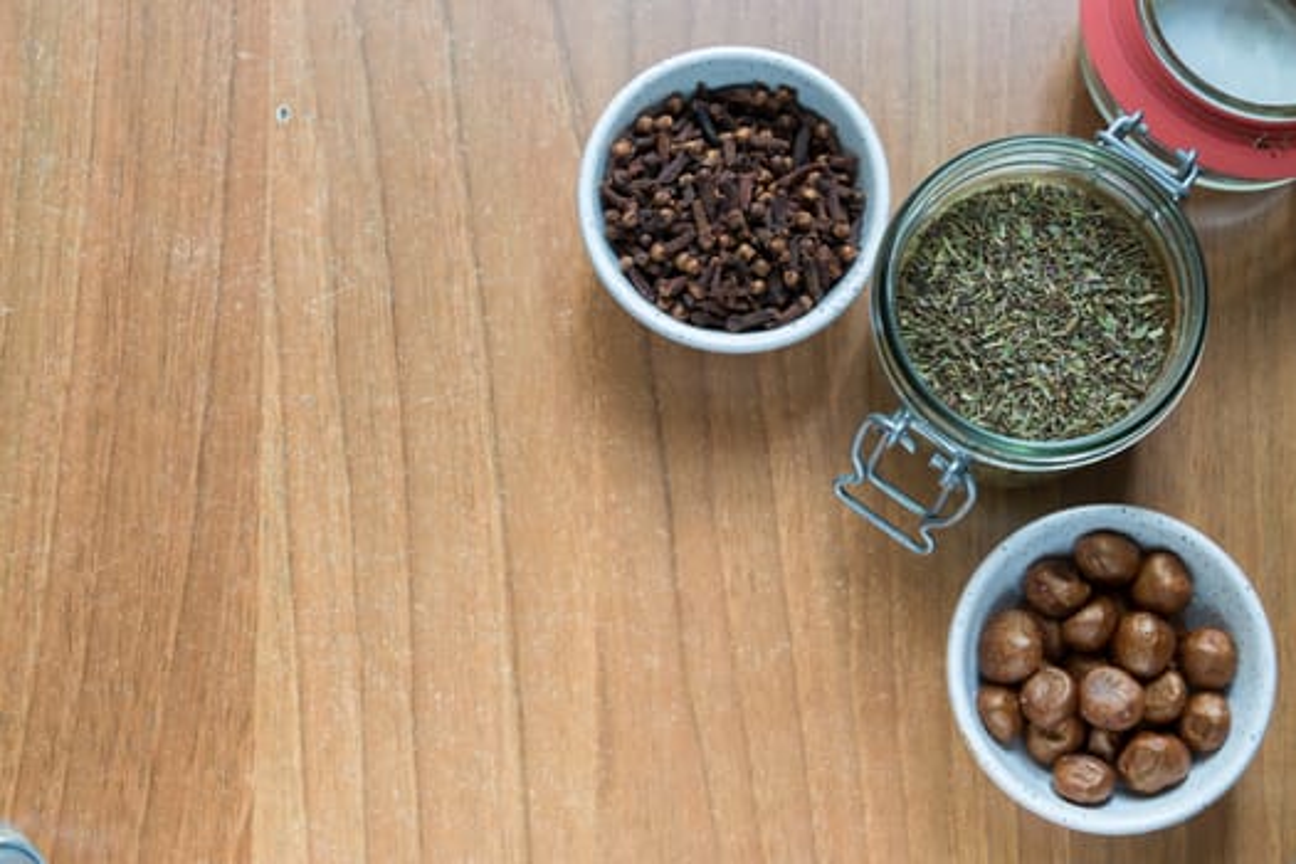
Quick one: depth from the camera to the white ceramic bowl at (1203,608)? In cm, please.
75.0
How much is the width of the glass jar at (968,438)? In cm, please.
9.3
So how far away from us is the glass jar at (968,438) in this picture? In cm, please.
71.7
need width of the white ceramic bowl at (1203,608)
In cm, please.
9.4
